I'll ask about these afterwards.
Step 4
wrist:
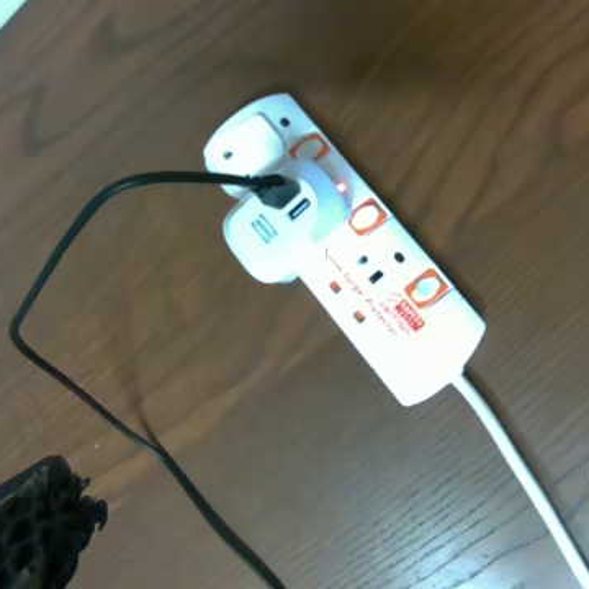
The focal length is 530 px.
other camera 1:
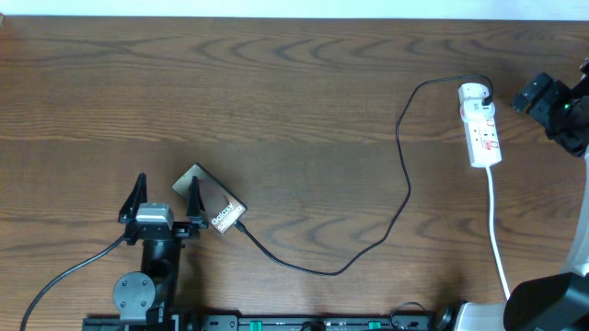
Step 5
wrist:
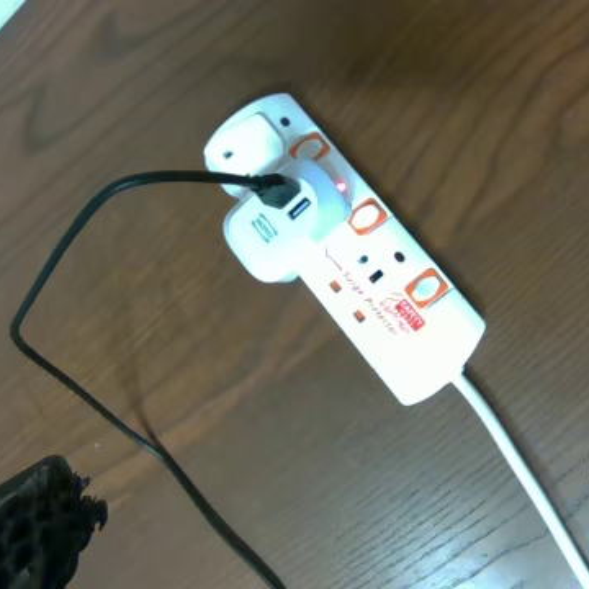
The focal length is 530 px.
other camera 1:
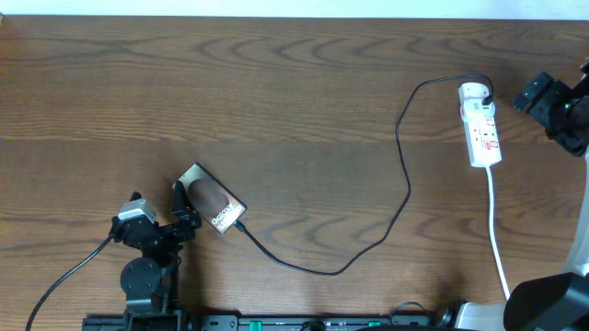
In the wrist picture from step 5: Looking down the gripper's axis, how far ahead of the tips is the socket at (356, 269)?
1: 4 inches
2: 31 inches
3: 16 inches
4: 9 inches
4
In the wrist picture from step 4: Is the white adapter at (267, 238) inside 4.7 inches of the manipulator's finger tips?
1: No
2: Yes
1
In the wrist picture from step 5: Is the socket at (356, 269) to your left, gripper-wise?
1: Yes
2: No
2
